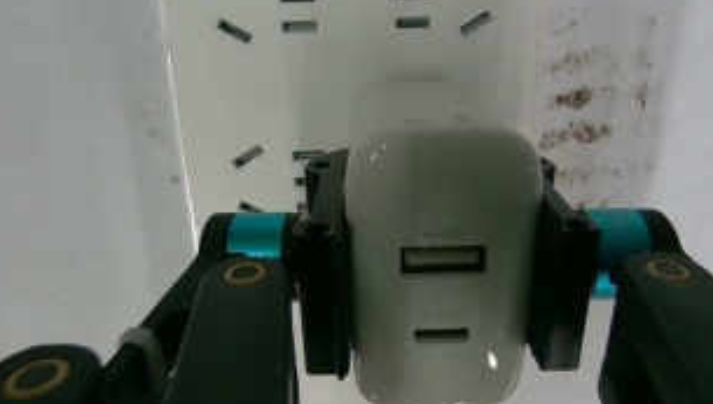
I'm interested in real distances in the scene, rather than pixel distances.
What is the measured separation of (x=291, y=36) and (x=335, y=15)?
0.01 metres

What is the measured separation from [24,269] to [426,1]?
141mm

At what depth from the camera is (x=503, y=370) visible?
9.3cm

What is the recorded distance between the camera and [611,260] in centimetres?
8.5

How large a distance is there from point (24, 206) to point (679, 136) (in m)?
0.20

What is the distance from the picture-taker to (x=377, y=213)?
85 millimetres

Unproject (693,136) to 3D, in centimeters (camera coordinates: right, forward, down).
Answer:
(10.4, 15.1, -2.0)

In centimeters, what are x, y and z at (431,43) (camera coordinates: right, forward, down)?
(1.7, 11.4, -3.6)

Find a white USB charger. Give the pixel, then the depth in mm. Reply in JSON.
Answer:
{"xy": [438, 265], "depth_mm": 88}

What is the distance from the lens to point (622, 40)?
14.2 cm

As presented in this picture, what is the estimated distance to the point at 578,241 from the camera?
0.08 metres

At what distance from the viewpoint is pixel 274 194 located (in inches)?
4.89

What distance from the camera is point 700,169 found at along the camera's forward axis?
0.15 metres

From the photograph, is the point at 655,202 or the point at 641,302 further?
the point at 655,202

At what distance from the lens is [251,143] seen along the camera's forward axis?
0.12 meters

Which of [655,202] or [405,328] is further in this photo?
[655,202]

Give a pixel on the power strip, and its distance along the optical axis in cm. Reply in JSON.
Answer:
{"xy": [349, 54], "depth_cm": 11.4}

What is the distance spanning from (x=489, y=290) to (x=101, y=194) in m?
0.12
